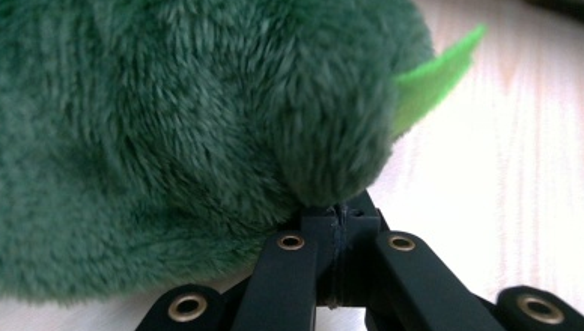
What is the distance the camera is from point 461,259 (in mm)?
112

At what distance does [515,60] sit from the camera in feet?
0.55

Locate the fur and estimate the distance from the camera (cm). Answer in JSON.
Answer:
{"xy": [205, 116], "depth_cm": 7.9}

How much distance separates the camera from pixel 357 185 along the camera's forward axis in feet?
0.25

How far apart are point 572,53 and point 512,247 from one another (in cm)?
13.2

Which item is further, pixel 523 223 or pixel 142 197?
pixel 523 223

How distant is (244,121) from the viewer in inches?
3.11

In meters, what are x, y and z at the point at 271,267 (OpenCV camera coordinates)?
(-0.004, 0.020, 0.064)

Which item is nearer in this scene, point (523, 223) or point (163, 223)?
point (163, 223)

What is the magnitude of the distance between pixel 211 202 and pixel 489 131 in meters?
0.13

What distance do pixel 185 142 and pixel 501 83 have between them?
156 mm

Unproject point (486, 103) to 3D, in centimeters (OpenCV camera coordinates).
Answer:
(9.1, -2.9, 15.1)

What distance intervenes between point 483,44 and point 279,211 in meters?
0.16

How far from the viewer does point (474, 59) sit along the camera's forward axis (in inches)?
6.45

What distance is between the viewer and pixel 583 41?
0.600ft

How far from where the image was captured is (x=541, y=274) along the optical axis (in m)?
0.11

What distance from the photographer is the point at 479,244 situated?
116mm

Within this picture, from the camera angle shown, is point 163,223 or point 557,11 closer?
point 163,223
